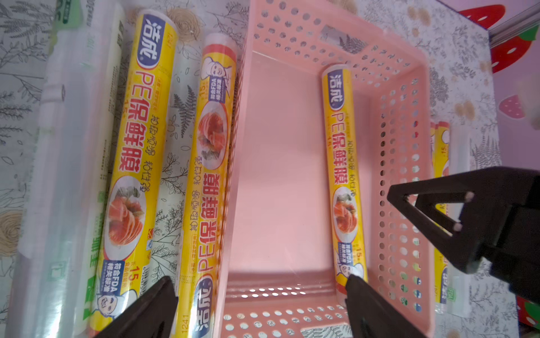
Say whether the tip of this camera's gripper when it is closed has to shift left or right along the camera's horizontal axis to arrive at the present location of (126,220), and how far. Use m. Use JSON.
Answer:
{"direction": "left", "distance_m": 0.120}

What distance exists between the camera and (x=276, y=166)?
255 mm

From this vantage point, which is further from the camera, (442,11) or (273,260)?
(442,11)

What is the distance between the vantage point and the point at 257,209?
0.241 m

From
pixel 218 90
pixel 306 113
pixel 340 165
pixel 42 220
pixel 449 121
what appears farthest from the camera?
pixel 449 121

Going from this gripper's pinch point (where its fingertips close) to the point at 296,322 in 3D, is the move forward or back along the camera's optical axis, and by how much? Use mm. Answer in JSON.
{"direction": "forward", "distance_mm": 98}

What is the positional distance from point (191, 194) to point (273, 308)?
0.482 feet

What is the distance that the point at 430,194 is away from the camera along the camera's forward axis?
0.532 feet

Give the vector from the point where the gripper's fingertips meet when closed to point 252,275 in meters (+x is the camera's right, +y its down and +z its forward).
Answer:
(-0.014, 0.065, 0.136)

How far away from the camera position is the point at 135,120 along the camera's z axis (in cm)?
17.3

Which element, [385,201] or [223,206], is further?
[385,201]

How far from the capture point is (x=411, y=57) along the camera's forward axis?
253 millimetres

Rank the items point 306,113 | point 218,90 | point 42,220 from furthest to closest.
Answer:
point 306,113
point 218,90
point 42,220

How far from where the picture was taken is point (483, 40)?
46.8cm

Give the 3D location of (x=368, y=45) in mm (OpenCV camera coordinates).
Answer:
(138, -159, 248)

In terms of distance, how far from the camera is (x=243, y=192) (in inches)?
9.34

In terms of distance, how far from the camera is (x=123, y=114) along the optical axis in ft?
0.575

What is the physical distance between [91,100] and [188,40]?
133 millimetres

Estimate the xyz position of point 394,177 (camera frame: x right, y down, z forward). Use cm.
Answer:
(18.8, 0.4, 27.1)

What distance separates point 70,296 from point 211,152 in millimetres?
156

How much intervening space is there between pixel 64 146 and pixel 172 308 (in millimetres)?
155

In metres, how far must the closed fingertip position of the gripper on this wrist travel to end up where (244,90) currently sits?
0.138

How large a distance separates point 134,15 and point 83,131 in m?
0.151

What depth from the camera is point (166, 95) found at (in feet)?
0.633

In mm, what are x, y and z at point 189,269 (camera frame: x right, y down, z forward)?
(-71, 85, 180)

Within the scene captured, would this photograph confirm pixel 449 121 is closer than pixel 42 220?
No

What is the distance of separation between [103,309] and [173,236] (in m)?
0.075
